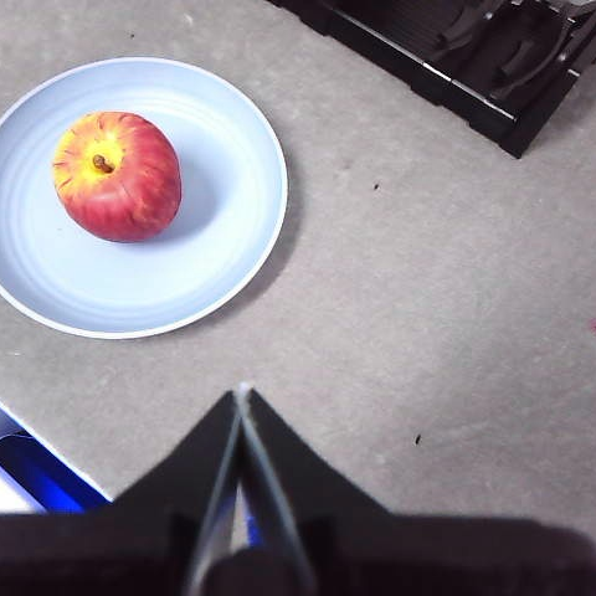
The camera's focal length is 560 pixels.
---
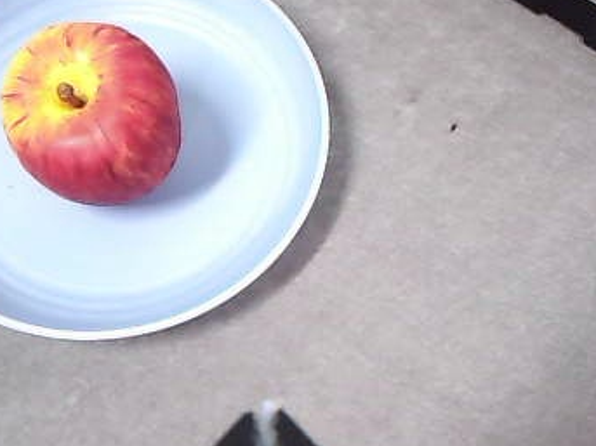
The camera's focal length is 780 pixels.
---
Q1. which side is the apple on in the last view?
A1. left

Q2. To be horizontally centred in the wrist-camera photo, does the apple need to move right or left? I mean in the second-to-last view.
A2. right

